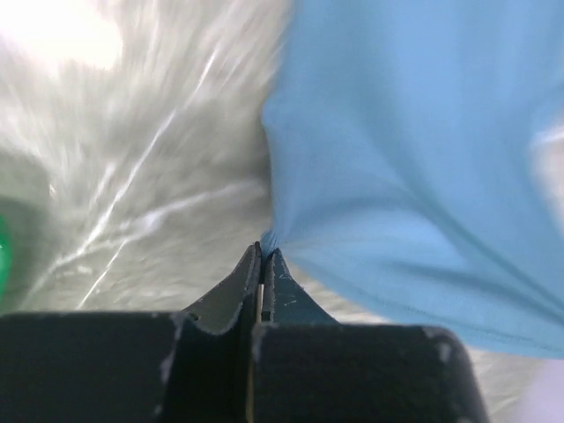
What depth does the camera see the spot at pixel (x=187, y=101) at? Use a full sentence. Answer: The spot at pixel (x=187, y=101) sits 0.229 m from the camera.
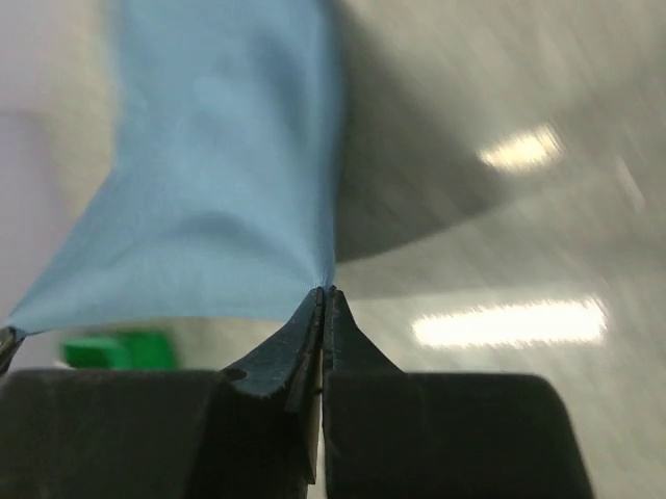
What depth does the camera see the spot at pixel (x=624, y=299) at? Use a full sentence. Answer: The spot at pixel (x=624, y=299) sits 0.172 m from the camera.
